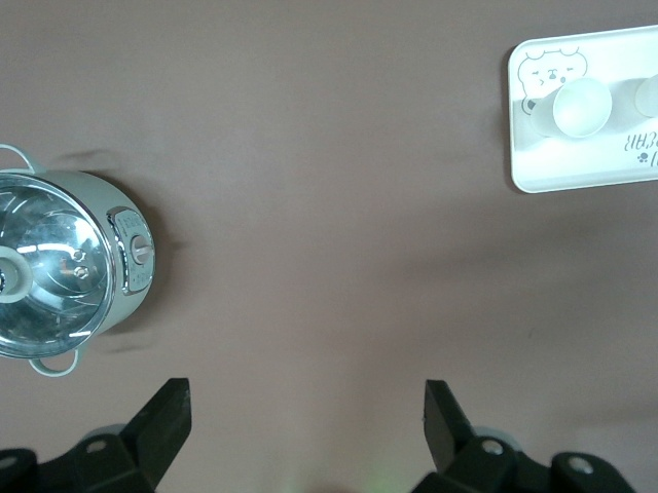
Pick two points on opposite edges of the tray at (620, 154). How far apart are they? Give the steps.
Physical size ≈ 22.4 cm
Edge pixels: (582, 33), (587, 186)
Size in pixels = √((587 − 582)² + (186 − 33)²) = 153 px
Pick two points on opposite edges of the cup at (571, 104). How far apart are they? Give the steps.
Physical size ≈ 7.3 cm
Edge pixels: (571, 81), (571, 137)
Size in pixels = 137 − 81 = 56 px
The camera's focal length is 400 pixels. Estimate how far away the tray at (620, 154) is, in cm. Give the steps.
Distance from the camera = focal length × physical size / size in pixels = 400 × 22.4 / 153 = 58.6 cm
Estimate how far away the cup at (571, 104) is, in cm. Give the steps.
Distance from the camera = focal length × physical size / size in pixels = 400 × 7.3 / 56 = 52.1 cm
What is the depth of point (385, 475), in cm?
70.7
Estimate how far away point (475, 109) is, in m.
0.599
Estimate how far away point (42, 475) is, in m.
0.101
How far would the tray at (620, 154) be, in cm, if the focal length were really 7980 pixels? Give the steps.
Distance from the camera = focal length × physical size / size in pixels = 7980 × 22.4 / 153 = 1168.3 cm
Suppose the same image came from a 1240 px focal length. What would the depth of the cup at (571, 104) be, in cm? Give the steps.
Distance from the camera = focal length × physical size / size in pixels = 1240 × 7.3 / 56 = 161.6 cm
